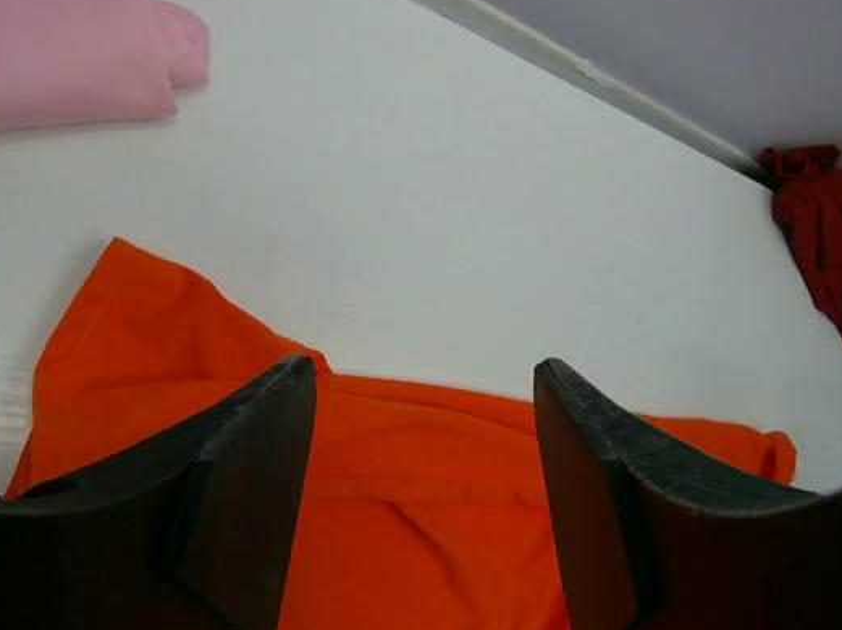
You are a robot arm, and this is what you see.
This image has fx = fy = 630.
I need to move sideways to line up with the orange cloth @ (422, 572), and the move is 0.4 inches left.
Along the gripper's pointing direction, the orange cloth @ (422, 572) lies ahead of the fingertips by 0.8 inches.
